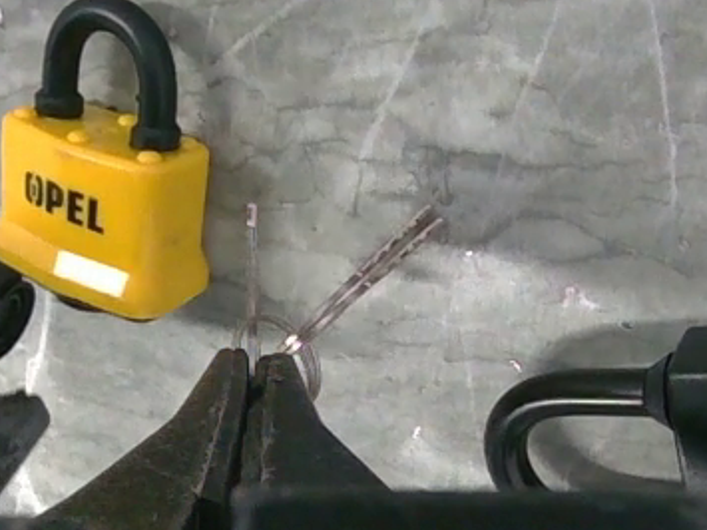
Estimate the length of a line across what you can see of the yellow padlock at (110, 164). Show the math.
True size ≈ 6.4 cm
Endpoints: (90, 307), (133, 3)
Size in pixels = √((133 - 90)² + (307 - 3)²) = 307 px
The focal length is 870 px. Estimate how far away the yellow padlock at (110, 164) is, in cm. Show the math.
Distance from the camera = focal length × true size / size in pixels = 870 × 6.4 / 307 = 18.1 cm
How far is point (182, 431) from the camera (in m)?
0.103
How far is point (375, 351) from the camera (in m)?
0.191
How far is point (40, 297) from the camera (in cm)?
24.7
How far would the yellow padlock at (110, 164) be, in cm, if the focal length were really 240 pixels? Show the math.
Distance from the camera = focal length × true size / size in pixels = 240 × 6.4 / 307 = 5.0 cm
